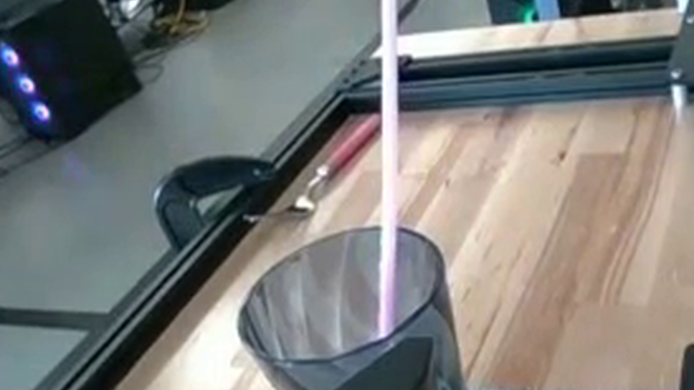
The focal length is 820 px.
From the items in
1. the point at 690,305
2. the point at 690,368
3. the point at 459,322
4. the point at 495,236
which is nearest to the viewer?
the point at 690,368

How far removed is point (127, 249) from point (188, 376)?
7.910 ft

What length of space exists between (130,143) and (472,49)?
303.3 centimetres

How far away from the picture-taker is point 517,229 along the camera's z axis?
23.50 inches

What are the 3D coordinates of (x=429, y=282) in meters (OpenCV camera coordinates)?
(0.038, 0.039, 0.368)

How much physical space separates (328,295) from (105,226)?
284.4 centimetres

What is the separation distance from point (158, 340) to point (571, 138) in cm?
36.7

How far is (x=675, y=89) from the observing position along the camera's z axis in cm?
67.3

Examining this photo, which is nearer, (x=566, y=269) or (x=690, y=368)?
(x=690, y=368)

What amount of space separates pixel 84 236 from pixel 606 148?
2.680m

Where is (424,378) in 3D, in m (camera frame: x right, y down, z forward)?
(0.009, 0.021, 0.092)

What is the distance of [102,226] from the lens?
3.124m

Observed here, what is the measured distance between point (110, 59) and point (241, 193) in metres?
3.642

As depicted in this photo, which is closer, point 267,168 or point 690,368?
point 690,368

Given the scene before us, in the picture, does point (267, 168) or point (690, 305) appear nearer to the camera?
point (690, 305)

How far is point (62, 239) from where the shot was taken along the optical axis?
10.317 feet

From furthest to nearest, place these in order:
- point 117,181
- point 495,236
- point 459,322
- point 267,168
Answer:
1. point 117,181
2. point 267,168
3. point 495,236
4. point 459,322

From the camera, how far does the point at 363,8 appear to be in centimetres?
445.7

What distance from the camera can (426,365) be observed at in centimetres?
9.7

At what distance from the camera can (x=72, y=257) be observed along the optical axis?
9.757ft

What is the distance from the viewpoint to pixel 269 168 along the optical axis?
0.744m

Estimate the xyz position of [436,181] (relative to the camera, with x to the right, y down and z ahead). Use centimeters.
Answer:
(7.8, -1.2, 69.7)

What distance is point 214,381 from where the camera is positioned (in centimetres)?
55.6
